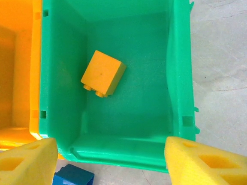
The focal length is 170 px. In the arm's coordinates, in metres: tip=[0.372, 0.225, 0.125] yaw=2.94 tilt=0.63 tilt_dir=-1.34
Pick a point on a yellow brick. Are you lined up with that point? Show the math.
Yellow brick: at (102, 73)
Spot straight below the gripper: (137, 122)
Error right in the picture ≈ -0.029 m
Error up in the picture ≈ 0.054 m
Picture right, in the arm's axes = (cos(yaw), sin(yaw)) = (cos(2.94), sin(2.94)) = (-0.980, 0.200)
Picture up, in the arm's axes = (-sin(yaw), cos(yaw)) = (-0.200, -0.980)
Move = error right × picture right + error up × picture up = -0.029 × (-0.980, 0.200) + 0.054 × (-0.200, -0.980) = (0.018, -0.059) m
Target = tip + move = (0.372, 0.225) + (0.018, -0.059) = (0.390, 0.166) m
Distance to move = √(0.018² + (-0.059)²) = 0.062 m
Lined up (within 0.02 m)? 0.062 ≥ 0.02, so no
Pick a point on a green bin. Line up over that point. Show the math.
Green bin: at (180, 65)
Spot straight below the gripper: (137, 122)
Error right in the picture ≈ 0.042 m
Error up in the picture ≈ 0.048 m
Picture right, in the arm's axes = (cos(yaw), sin(yaw)) = (cos(2.94), sin(2.94)) = (-0.980, 0.200)
Picture up, in the arm's axes = (-sin(yaw), cos(yaw)) = (-0.200, -0.980)
Move = error right × picture right + error up × picture up = 0.042 × (-0.980, 0.200) + 0.048 × (-0.200, -0.980) = (-0.051, -0.039) m
Target = tip + move = (0.372, 0.225) + (-0.051, -0.039) = (0.321, 0.186) m
Distance to move = √((-0.051)² + (-0.039)²) = 0.064 m
Lined up already (within 0.02 m)? 0.064 ≥ 0.02, so no
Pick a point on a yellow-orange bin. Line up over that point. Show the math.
Yellow-orange bin: at (24, 65)
Spot straight below the gripper: (137, 122)
Error right in the picture ≈ -0.161 m
Error up in the picture ≈ 0.078 m
Picture right, in the arm's axes = (cos(yaw), sin(yaw)) = (cos(2.94), sin(2.94)) = (-0.980, 0.200)
Picture up, in the arm's axes = (-sin(yaw), cos(yaw)) = (-0.200, -0.980)
Move = error right × picture right + error up × picture up = -0.161 × (-0.980, 0.200) + 0.078 × (-0.200, -0.980) = (0.142, -0.109) m
Target = tip + move = (0.372, 0.225) + (0.142, -0.109) = (0.514, 0.116) m
Distance to move = √(0.142² + (-0.109)²) = 0.179 m
Lined up already (within 0.02 m)? 0.179 ≥ 0.02, so no
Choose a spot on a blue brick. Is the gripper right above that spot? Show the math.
Blue brick: at (73, 176)
Spot straight below the gripper: (137, 122)
Error right in the picture ≈ -0.074 m
Error up in the picture ≈ -0.063 m
Picture right, in the arm's axes = (cos(yaw), sin(yaw)) = (cos(2.94), sin(2.94)) = (-0.980, 0.200)
Picture up, in the arm's axes = (-sin(yaw), cos(yaw)) = (-0.200, -0.980)
Move = error right × picture right + error up × picture up = -0.074 × (-0.980, 0.200) + (-0.063) × (-0.200, -0.980) = (0.085, 0.047) m
Target = tip + move = (0.372, 0.225) + (0.085, 0.047) = (0.457, 0.272) m
Distance to move = √(0.085² + 0.047²) = 0.097 m
Lined up (within 0.02 m)? 0.097 ≥ 0.02, so no
